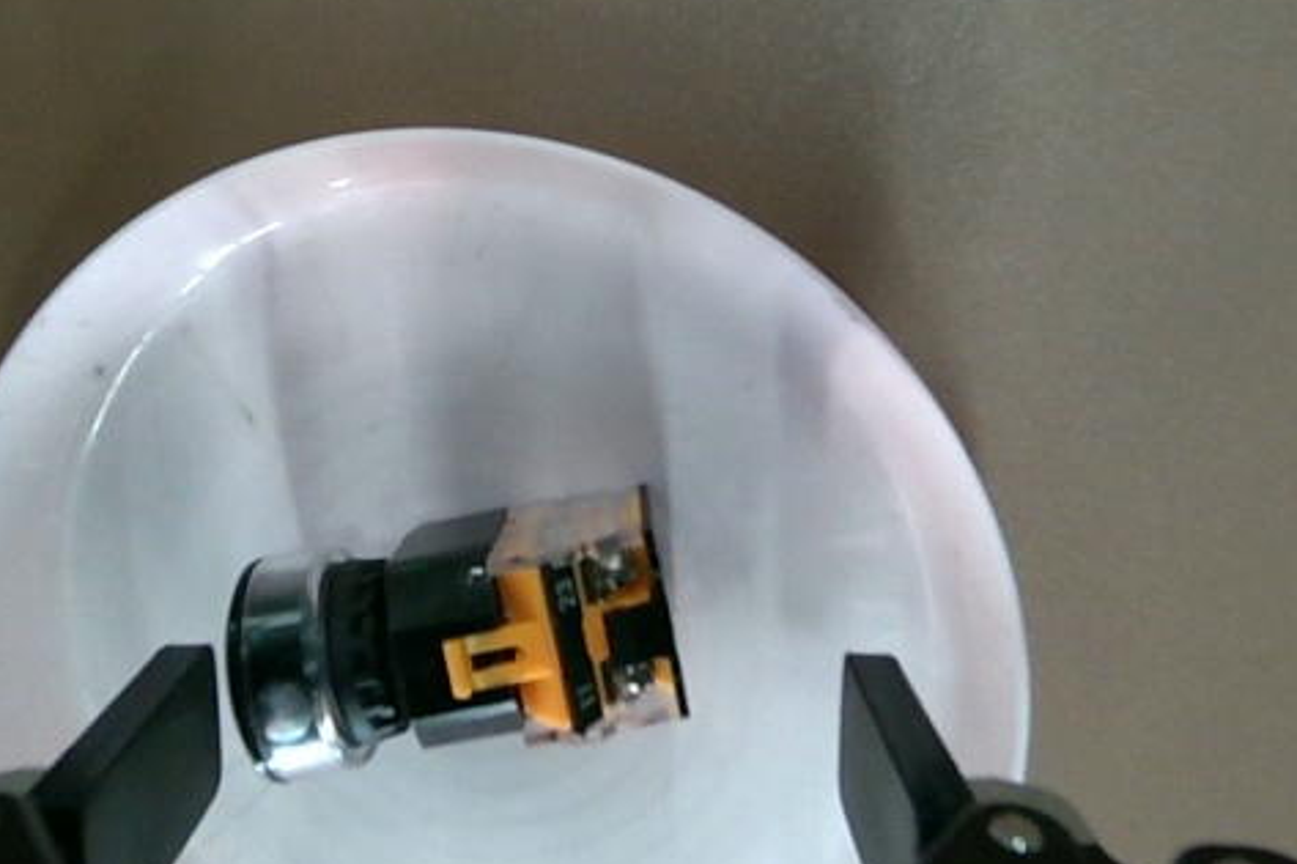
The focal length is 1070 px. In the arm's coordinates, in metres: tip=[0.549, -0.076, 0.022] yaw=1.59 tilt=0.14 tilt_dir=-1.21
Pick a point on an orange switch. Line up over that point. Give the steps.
Orange switch: pixel (467, 645)
Going straight down, the gripper lands at: (540, 678)
Offset right in the picture ≈ -0.008 m
Offset up in the picture ≈ 0.011 m
Picture right, in the arm's axes = (cos(yaw), sin(yaw)) = (cos(1.59), sin(1.59)) = (-0.019, 1.000)
Picture up, in the arm's axes = (-sin(yaw), cos(yaw)) = (-1.000, -0.019)
Move = offset right · picture right + offset up · picture up = -0.008 · (-0.019, 1.000) + 0.011 · (-1.000, -0.019) = (-0.011, -0.008) m
New position = tip + move = (0.549, -0.076) + (-0.011, -0.008) = (0.538, -0.084) m
Distance to move = √((-0.011)² + (-0.008)²) = 0.014 m
Already lined up (within 0.02 m)? 0.014 < 0.02, so yes
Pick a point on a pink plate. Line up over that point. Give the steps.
Pink plate: pixel (168, 396)
Going straight down, the gripper lands at: (540, 678)
Offset right in the picture ≈ -0.071 m
Offset up in the picture ≈ 0.037 m
Picture right, in the arm's axes = (cos(yaw), sin(yaw)) = (cos(1.59), sin(1.59)) = (-0.019, 1.000)
Picture up, in the arm's axes = (-sin(yaw), cos(yaw)) = (-1.000, -0.019)
Move = offset right · picture right + offset up · picture up = -0.071 · (-0.019, 1.000) + 0.037 · (-1.000, -0.019) = (-0.036, -0.072) m
New position = tip + move = (0.549, -0.076) + (-0.036, -0.072) = (0.513, -0.148) m
Distance to move = √((-0.036)² + (-0.072)²) = 0.080 m
Already lined up (within 0.02 m)? 0.080 ≥ 0.02, so no
